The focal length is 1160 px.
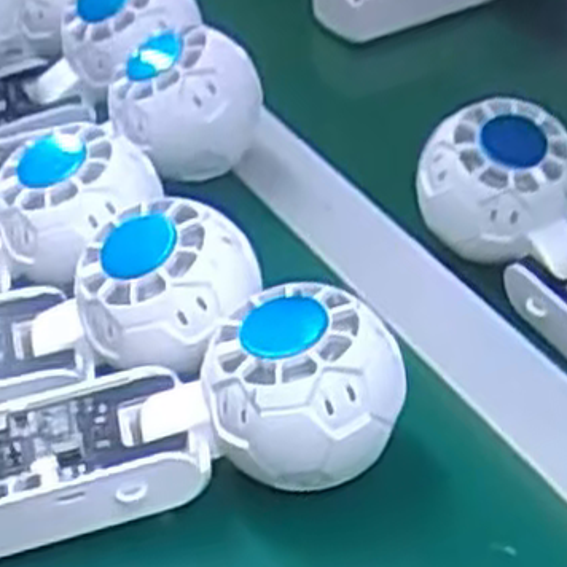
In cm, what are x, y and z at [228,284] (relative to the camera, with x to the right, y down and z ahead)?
(-1.8, 0.0, 38.4)

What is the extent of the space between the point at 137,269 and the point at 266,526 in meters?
0.094

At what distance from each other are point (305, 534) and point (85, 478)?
0.232 feet

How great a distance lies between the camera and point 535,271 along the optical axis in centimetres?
44.8

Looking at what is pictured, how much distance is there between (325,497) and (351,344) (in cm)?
5.5

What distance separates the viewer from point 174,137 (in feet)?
1.576

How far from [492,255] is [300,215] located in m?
0.134

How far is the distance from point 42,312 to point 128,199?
5.1 cm

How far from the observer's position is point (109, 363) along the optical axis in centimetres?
39.1

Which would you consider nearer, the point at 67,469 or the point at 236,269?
the point at 67,469

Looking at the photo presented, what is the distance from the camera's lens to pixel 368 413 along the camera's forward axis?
0.345 meters

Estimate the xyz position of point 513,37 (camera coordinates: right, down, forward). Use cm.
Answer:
(14.6, -15.6, 75.0)

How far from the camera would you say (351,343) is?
345 millimetres

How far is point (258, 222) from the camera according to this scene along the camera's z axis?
54.5 cm

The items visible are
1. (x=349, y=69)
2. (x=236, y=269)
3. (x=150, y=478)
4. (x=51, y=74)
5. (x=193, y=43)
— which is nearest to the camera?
(x=150, y=478)

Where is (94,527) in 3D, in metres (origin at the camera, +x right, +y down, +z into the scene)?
(-0.058, 0.075, 0.352)

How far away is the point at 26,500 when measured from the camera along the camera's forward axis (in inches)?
13.48

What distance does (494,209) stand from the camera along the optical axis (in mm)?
446

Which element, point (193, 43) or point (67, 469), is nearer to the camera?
point (67, 469)

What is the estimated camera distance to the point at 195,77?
472 millimetres

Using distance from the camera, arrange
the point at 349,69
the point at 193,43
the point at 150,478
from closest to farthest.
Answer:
the point at 150,478 < the point at 193,43 < the point at 349,69

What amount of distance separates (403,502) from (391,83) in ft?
1.305

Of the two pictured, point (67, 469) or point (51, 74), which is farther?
point (51, 74)
